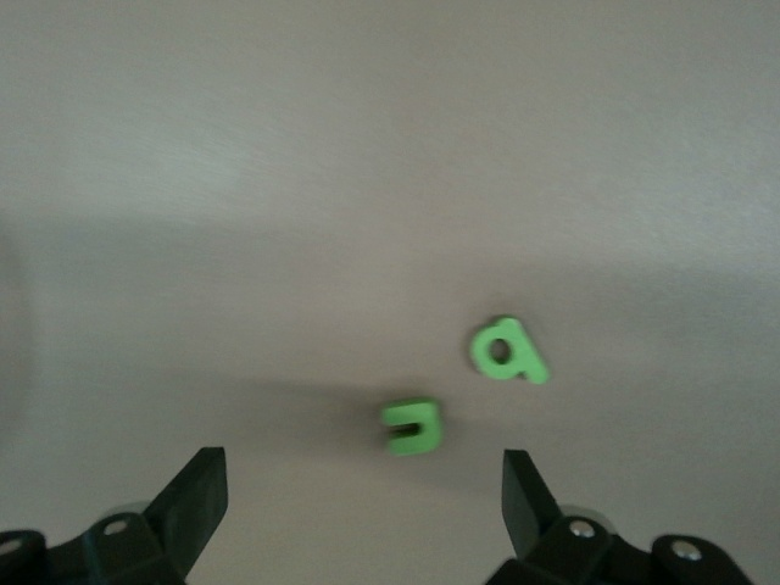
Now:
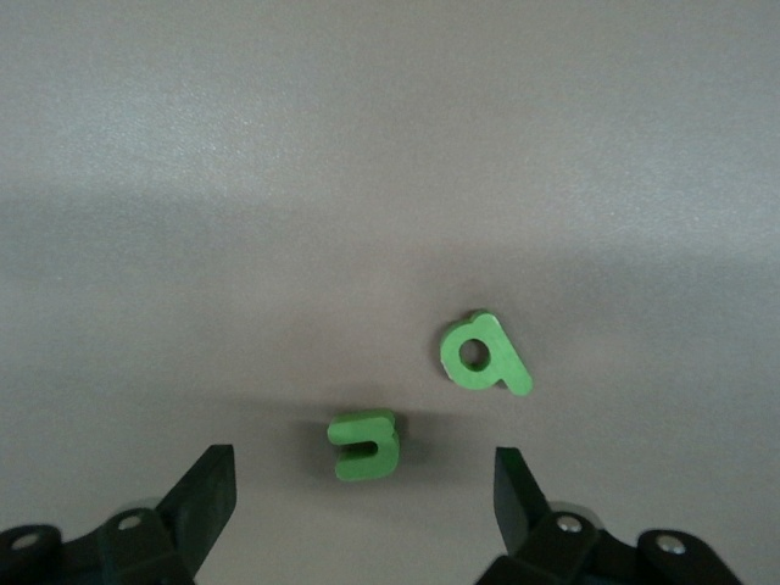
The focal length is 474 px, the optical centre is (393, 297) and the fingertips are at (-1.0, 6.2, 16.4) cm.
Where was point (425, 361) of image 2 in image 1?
[458, 356]
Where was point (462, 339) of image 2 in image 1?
[489, 339]
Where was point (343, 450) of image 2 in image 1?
[392, 430]
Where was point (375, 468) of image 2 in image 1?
[420, 445]
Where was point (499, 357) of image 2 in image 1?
[520, 353]
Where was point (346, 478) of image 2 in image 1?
[396, 453]
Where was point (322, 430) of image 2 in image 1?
[371, 412]
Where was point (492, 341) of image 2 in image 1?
[515, 340]
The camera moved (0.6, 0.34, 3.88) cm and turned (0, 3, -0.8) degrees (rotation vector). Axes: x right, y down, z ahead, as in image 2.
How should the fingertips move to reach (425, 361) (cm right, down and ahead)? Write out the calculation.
In image 1: (458, 356)
Lens distortion: small
Corrected for the turn = (458, 356) rotated by (0, -3, 0.8) degrees = (432, 356)
Parallax in x = 432 - 425 = 7 px, too small to triangulate
Depth ≈ 17.1 cm
Right of the camera = (x - centre x) × depth / focal length = (425 - 393) × 17.1 / 474 = 1.2 cm
Down from the camera = (y - centre y) × depth / focal length = (361 - 297) × 17.1 / 474 = 2.3 cm
From the fingertips = (right, down, depth) - fingertips = (1.2, 2.3, 17.1) - (-1.0, 6.2, 16.4) = (2.2, -3.9, 0.7) cm
Between the fingers? no
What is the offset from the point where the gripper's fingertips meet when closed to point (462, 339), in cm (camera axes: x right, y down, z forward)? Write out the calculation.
In image 1: (489, 339)
Lens distortion: small
Corrected for the turn = (489, 339) rotated by (0, -3, 0.8) degrees = (463, 340)
Parallax in x = 463 - 462 = 1 px, too small to triangulate
Depth ≈ 16.1 cm
Right of the camera = (x - centre x) × depth / focal length = (462 - 393) × 16.1 / 474 = 2.3 cm
Down from the camera = (y - centre y) × depth / focal length = (339 - 297) × 16.1 / 474 = 1.4 cm
From the fingertips = (right, down, depth) - fingertips = (2.3, 1.4, 16.1) - (-1.0, 6.2, 16.4) = (3.3, -4.8, -0.3) cm
Between the fingers? no
